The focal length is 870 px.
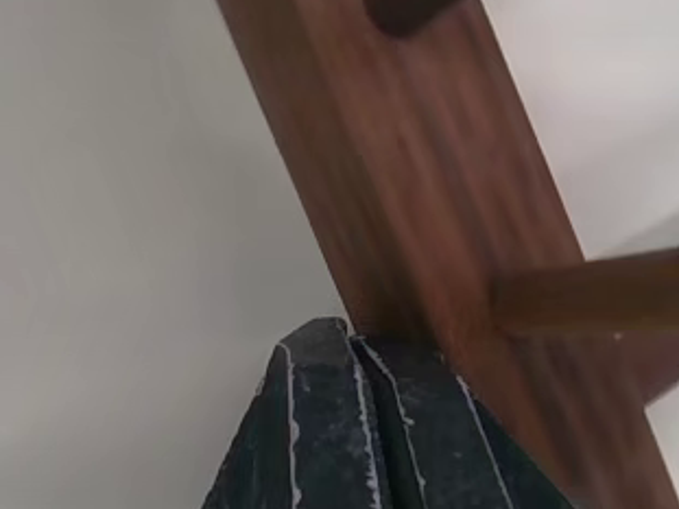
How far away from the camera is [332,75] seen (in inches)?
3.76

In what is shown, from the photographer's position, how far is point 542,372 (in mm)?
103

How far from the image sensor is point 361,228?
10.0 cm

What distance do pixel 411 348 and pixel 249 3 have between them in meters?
0.046

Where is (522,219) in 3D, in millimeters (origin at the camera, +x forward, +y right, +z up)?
(104, 21, 4)

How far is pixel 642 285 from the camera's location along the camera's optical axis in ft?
0.286

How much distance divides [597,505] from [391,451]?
0.151ft

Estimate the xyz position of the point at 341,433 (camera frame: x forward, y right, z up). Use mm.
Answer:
(71, 0, -15)

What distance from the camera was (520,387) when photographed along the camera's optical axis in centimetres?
10.1

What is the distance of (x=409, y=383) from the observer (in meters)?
0.077

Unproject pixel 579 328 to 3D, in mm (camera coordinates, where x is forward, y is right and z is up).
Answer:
(93, 25, -8)

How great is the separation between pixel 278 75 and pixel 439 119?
0.78 inches

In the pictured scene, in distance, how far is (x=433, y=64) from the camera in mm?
100

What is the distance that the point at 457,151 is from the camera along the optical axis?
0.101 m

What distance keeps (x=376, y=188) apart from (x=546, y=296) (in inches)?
0.86

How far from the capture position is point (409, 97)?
0.099 m
